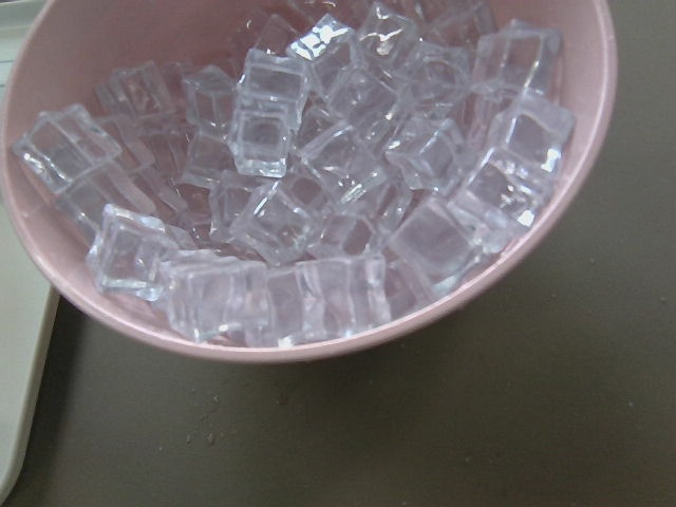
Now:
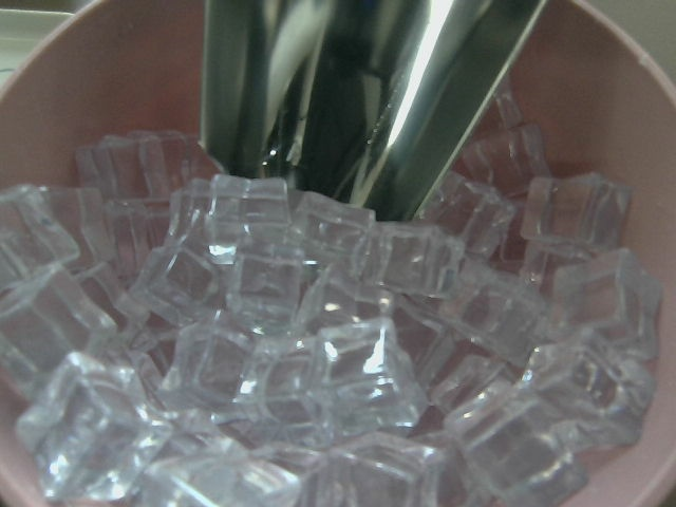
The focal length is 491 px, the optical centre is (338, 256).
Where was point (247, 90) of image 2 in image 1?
out of view
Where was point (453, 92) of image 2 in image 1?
out of view
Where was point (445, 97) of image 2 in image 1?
out of view
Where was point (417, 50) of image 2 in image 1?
out of view
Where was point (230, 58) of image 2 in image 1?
out of view
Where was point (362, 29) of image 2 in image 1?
out of view
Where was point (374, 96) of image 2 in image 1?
out of view
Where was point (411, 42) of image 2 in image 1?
out of view
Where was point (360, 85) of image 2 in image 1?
out of view
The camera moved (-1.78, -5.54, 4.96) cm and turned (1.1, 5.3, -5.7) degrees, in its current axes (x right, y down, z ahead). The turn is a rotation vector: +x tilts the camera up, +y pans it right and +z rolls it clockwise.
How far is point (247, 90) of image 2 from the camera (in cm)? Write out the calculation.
Match in image 1: out of view, so can't triangulate
Depth ≈ 15.0 cm
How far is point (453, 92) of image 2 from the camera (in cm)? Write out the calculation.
Match in image 1: out of view, so can't triangulate
Depth ≈ 13.9 cm
